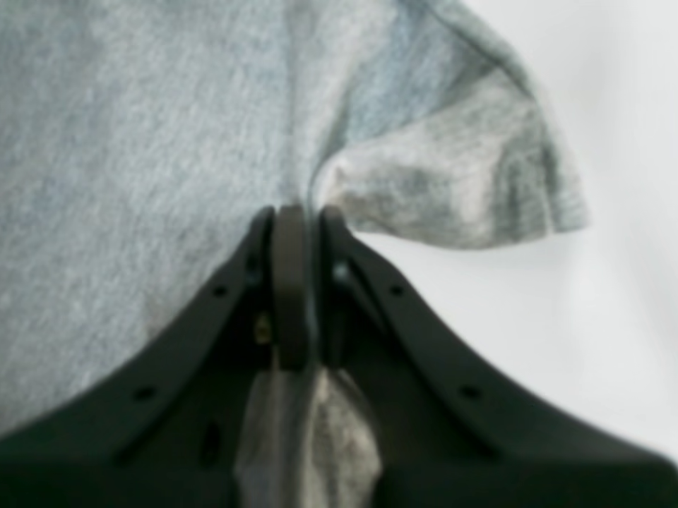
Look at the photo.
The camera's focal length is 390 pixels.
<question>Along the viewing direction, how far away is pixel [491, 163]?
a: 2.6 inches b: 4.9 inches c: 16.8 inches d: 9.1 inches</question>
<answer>b: 4.9 inches</answer>
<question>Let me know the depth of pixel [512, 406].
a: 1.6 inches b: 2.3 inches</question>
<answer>b: 2.3 inches</answer>
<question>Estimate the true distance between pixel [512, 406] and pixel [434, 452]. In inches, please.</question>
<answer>0.6 inches</answer>
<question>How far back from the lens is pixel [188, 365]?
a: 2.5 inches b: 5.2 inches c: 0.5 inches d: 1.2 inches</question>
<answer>a: 2.5 inches</answer>
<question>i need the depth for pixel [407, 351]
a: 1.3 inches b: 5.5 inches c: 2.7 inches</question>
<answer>c: 2.7 inches</answer>
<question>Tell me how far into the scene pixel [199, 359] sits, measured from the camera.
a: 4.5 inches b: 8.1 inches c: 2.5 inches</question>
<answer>c: 2.5 inches</answer>
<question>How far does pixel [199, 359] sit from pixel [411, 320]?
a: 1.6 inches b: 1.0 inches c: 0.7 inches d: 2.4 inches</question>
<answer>a: 1.6 inches</answer>
